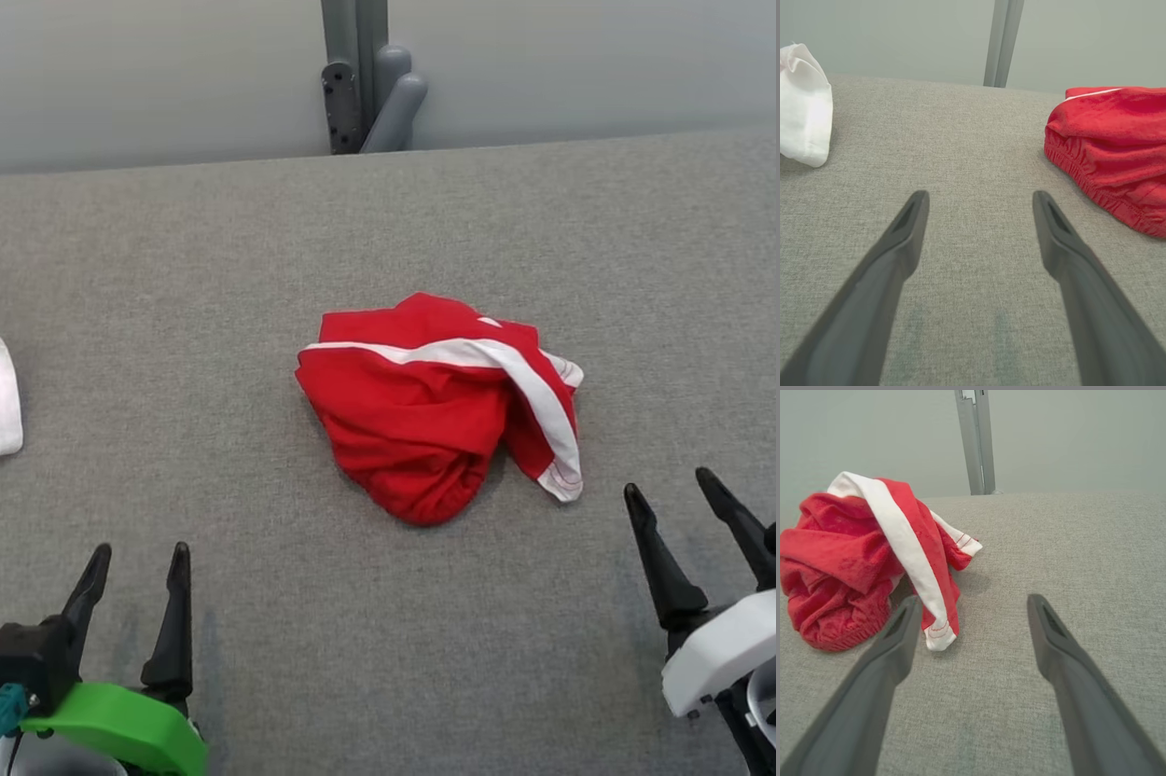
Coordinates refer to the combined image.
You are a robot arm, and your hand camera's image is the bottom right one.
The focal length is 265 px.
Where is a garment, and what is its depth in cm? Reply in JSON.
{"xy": [836, 567], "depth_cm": 17.2}
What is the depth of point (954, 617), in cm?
18.0
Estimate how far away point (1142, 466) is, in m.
0.609
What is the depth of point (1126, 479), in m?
0.634
